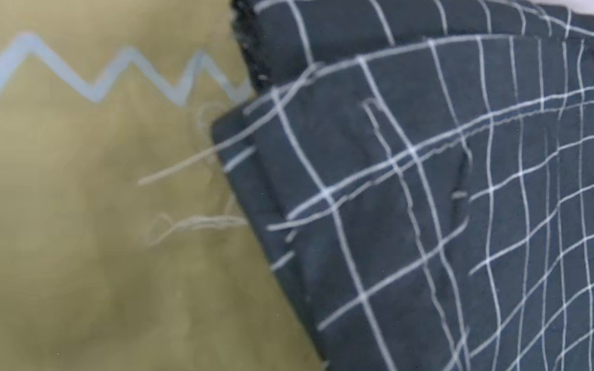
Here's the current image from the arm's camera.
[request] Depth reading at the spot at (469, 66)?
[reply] 11.7 centimetres
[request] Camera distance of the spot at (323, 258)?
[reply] 8.2 centimetres
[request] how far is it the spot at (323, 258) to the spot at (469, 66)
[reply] 6.8 centimetres
